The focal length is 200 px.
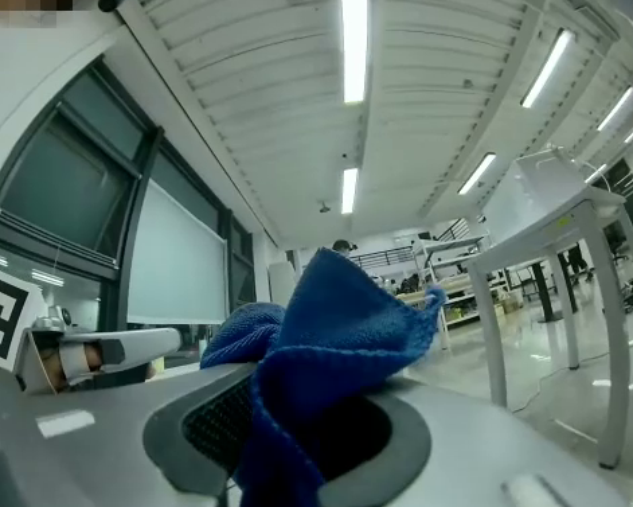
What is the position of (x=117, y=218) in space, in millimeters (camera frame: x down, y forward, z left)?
(-267, 1028, 1383)

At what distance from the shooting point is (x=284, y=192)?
3307 millimetres

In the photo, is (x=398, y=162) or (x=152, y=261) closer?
(x=152, y=261)

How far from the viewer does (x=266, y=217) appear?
3823 millimetres

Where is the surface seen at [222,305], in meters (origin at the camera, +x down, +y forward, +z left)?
(0.665, 2.342, 1.187)

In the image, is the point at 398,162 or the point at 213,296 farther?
the point at 398,162

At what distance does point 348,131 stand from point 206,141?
5.613 feet

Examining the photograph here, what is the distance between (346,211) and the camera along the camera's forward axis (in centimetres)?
354.2

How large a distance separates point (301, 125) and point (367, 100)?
0.80m

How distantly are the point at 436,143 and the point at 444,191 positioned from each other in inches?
47.97

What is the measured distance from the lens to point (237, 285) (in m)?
2.87

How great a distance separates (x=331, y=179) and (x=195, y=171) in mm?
2016

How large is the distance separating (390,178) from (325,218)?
154.7 centimetres

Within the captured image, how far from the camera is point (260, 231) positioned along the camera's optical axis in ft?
12.53

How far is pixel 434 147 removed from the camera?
2.80 meters

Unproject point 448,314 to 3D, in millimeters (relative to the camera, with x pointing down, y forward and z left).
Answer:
(1120, 3474, -2535)

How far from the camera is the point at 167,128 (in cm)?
152.0

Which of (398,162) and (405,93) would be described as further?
(398,162)

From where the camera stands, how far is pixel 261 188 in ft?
10.13

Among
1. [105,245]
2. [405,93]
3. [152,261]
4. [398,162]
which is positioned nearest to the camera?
[105,245]

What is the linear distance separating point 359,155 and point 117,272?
3.00 m

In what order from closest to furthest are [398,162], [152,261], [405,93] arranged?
1. [152,261]
2. [405,93]
3. [398,162]

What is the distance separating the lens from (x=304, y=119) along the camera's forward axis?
211.4 centimetres
